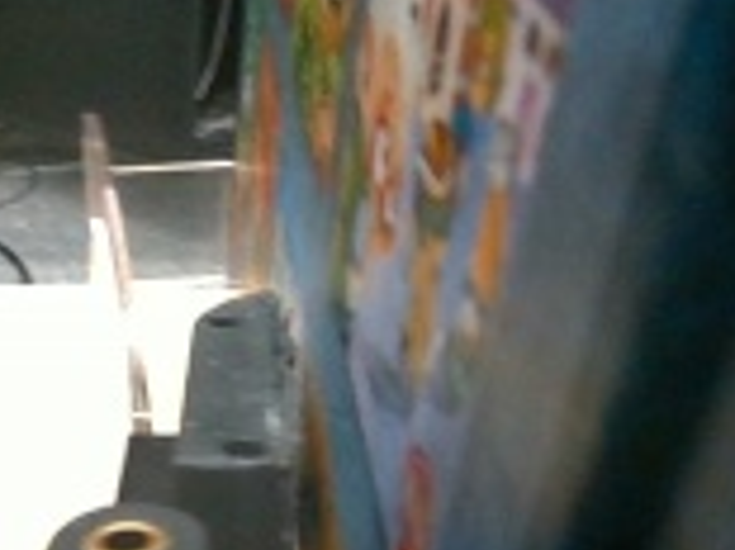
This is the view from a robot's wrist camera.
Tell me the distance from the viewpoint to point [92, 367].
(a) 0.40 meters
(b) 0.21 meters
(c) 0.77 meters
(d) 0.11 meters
a
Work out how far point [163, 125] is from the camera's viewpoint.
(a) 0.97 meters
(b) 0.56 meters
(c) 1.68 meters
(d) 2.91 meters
c
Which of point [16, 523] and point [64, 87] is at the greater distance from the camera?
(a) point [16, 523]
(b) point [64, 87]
b
